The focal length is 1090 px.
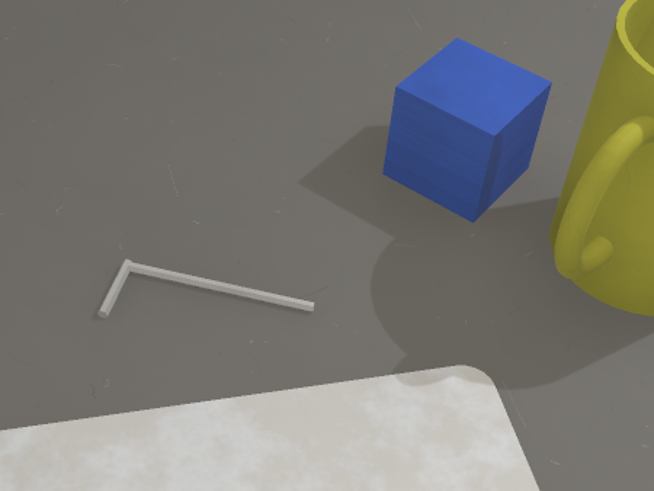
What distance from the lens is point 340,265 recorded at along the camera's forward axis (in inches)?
17.62

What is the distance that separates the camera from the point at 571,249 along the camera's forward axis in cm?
39.2

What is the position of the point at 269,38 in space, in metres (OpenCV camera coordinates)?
(-0.029, -0.105, 0.558)

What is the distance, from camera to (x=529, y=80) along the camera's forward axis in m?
0.466

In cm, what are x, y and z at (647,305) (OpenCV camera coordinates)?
(12.9, 2.4, 43.7)

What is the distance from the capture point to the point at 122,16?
562 mm

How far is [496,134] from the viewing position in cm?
43.9

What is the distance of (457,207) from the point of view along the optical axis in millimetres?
472

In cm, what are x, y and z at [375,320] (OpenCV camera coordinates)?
(1.9, 3.0, 42.7)

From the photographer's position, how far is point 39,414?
383mm

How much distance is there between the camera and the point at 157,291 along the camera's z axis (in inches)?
16.91

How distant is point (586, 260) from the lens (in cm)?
41.6
